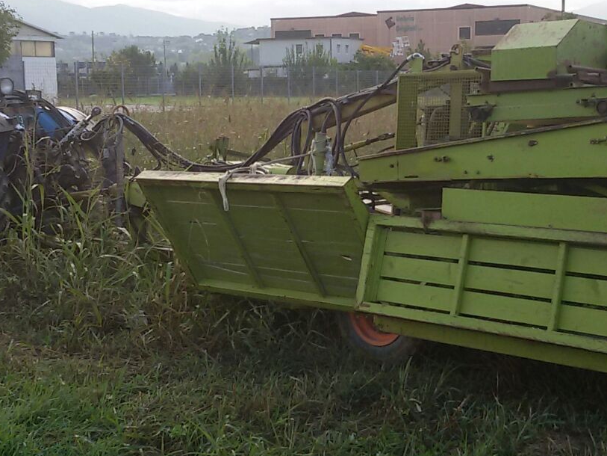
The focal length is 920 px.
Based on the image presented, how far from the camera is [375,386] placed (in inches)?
184

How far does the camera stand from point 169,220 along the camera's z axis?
18.0 ft

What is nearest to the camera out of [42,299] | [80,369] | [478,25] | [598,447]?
[598,447]

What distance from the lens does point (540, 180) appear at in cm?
433

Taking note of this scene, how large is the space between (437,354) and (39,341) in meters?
2.41

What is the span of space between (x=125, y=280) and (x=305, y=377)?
169cm

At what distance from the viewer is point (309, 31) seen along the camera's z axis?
5176 cm

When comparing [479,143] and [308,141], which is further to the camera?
[308,141]

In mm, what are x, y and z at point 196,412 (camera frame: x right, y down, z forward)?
(-504, 867, 4364)

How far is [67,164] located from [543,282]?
4.17m

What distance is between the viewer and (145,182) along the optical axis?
538 cm

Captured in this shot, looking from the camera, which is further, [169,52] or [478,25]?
[169,52]

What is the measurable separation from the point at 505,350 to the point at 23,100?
4.75 meters

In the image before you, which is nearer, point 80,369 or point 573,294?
point 573,294

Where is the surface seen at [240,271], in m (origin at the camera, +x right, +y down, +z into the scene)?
(-0.36, 0.25, 5.34)

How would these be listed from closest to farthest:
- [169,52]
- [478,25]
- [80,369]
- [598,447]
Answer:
[598,447], [80,369], [478,25], [169,52]

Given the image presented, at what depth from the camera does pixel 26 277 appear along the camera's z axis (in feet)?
20.1

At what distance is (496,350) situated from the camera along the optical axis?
4272mm

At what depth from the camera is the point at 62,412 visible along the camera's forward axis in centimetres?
433

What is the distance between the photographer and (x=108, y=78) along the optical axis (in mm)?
15731

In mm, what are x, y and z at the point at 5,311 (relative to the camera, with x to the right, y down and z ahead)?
(-1933, 539, 5984)

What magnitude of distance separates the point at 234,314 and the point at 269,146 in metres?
1.10

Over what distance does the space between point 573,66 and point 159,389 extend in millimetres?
2587
